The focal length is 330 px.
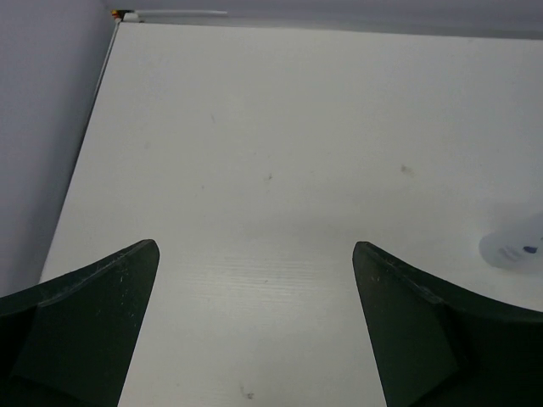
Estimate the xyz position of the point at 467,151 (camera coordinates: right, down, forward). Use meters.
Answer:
(0.290, -0.084, 0.476)

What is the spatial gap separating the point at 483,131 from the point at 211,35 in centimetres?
46.6

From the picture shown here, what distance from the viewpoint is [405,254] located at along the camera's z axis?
1.397 feet

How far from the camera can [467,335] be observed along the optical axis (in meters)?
0.067

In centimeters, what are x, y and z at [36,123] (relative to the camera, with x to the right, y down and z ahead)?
(-33.0, -12.2, 46.6)

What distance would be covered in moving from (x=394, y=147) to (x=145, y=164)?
36.4 centimetres

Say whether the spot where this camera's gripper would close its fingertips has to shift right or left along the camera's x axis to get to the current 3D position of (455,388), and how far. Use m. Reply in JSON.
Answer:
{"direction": "right", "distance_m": 0.048}

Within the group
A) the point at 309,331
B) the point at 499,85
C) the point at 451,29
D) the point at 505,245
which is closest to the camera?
the point at 309,331

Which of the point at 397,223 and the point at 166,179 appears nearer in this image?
the point at 397,223

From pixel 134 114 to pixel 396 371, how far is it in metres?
0.525

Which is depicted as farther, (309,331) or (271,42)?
(271,42)

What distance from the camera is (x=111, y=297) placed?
0.340ft

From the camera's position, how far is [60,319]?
0.255ft

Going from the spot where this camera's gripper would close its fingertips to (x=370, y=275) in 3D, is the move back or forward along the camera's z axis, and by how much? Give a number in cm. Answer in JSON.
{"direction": "back", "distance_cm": 2.1}

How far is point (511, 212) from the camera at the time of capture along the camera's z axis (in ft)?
1.449

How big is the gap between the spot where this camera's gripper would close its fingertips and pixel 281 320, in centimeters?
28.0

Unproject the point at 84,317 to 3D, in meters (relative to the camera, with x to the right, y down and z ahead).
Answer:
(-0.049, 0.029, 0.088)

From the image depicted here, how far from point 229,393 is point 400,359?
0.332 m

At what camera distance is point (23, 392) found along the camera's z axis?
7.0 cm

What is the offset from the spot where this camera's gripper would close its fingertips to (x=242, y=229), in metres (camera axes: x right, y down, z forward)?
(-0.029, 0.010, 0.296)

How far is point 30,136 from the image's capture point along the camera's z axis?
1.501 feet

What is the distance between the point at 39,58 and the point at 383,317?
0.568 meters

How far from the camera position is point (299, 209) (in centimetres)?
45.3

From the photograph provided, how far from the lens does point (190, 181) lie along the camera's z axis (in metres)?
0.473

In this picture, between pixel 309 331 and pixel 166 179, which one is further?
pixel 166 179

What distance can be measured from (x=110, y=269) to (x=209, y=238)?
1.118 feet

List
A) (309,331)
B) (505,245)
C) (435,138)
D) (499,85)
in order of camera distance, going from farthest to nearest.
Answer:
(499,85) → (435,138) → (505,245) → (309,331)
